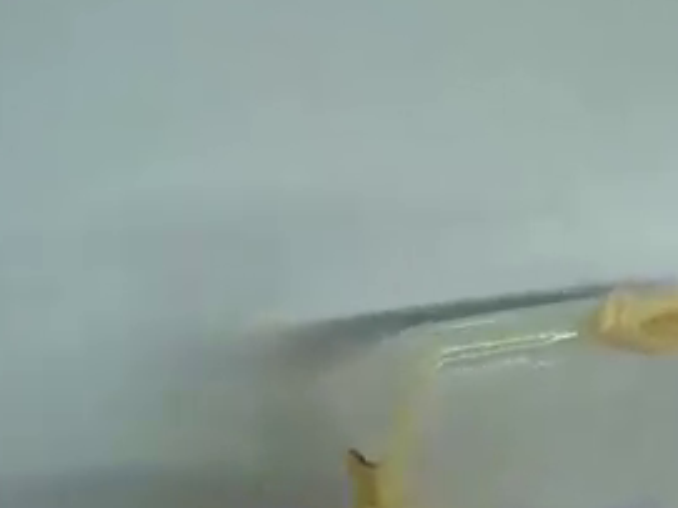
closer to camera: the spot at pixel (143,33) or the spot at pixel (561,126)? the spot at pixel (143,33)
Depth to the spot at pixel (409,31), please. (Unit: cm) 18.8 cm
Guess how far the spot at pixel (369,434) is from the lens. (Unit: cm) 17.1 cm
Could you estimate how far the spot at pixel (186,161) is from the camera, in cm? 16.6 cm
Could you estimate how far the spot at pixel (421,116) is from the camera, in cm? 18.6 cm
